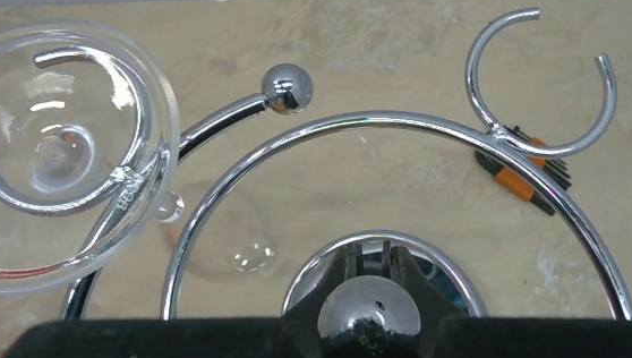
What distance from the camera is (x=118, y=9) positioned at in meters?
0.455

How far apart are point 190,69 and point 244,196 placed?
0.123 m

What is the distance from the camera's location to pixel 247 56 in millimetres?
428

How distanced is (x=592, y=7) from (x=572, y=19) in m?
0.025

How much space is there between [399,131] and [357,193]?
0.201 feet

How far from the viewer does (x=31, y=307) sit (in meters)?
0.387

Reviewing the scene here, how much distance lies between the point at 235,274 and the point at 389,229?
119 millimetres

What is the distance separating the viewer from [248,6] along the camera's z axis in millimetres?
443

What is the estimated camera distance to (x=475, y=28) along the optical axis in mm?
413

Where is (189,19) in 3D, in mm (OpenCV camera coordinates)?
(-110, -141, 445)

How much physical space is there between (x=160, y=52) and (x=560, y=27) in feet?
1.149

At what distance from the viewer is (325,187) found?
0.389 meters

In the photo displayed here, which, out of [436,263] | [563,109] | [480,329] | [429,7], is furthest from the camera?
[429,7]

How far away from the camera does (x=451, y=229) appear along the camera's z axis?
0.368 m

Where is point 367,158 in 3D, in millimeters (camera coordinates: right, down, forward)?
(42, -17, 391)

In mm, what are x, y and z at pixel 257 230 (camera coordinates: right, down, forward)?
(-43, 39, 385)

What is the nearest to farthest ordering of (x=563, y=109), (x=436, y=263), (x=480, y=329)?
(x=480, y=329) < (x=436, y=263) < (x=563, y=109)

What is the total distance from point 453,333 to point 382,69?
1.295ft

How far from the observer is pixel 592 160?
37.0 centimetres

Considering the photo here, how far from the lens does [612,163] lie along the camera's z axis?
36.8 centimetres

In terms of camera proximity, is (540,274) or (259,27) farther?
(259,27)

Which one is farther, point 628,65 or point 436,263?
point 628,65

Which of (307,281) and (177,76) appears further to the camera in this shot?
(177,76)
